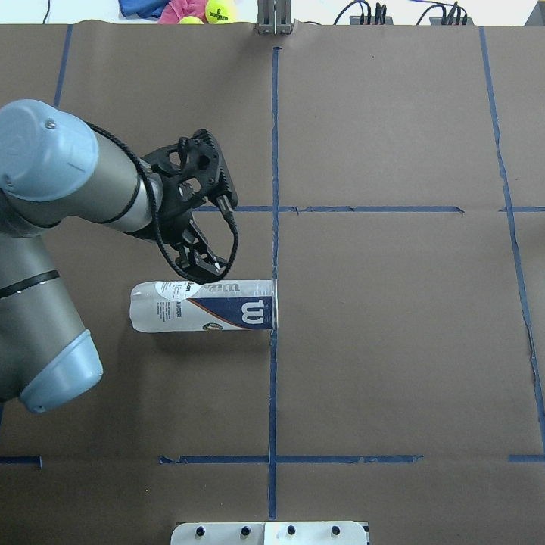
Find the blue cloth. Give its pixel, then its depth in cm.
(130, 9), 117.4 cm
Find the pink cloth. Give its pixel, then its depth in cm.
(176, 10), 115.9 cm
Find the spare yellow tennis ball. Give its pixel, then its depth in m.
(217, 11), 1.120 m
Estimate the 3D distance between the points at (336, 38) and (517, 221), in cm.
49.0
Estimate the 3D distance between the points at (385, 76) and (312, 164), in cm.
23.6
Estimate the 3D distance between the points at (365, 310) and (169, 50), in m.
0.628
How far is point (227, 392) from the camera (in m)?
0.789
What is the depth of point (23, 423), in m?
0.767
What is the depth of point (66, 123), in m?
0.406
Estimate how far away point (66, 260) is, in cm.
86.1
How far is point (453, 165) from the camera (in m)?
0.931
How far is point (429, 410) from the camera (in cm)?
78.5
